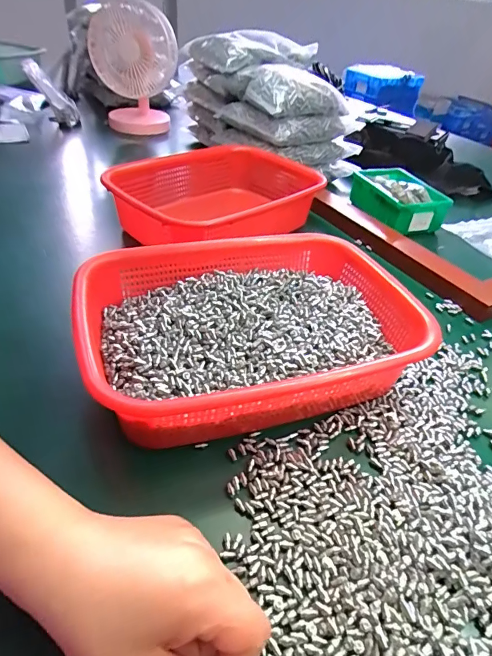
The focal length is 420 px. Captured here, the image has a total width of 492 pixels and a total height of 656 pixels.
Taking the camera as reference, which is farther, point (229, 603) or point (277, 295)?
point (277, 295)

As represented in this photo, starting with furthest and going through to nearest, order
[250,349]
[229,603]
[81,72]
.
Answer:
[81,72], [250,349], [229,603]

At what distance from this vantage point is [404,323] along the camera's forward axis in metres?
0.378

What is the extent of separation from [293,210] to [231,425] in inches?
14.30

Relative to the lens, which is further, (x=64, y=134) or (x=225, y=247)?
(x=64, y=134)

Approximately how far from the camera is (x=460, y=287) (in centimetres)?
53.2

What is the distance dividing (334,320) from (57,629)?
29.9cm

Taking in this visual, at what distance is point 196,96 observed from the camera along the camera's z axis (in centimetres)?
85.2

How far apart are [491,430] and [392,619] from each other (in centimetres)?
19.3

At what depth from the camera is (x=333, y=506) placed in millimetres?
293

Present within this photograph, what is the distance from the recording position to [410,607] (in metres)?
0.242

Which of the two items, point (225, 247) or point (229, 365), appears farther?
point (225, 247)

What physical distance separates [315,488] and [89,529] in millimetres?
160

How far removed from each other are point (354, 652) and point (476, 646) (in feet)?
0.235

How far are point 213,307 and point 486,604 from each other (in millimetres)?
290

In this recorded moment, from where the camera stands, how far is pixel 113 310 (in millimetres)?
393

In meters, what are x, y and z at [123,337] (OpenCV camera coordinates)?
(-0.101, 0.008, 0.345)

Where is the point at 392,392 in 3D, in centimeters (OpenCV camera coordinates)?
(13.4, 5.9, 38.3)

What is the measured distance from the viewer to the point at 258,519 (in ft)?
0.926

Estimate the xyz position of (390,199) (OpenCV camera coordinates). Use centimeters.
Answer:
(22.4, -19.8, 64.9)

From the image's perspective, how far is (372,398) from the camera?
0.373 m

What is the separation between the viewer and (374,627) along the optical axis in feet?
0.754

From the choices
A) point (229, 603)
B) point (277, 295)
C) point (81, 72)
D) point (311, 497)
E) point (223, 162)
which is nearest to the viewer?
point (229, 603)
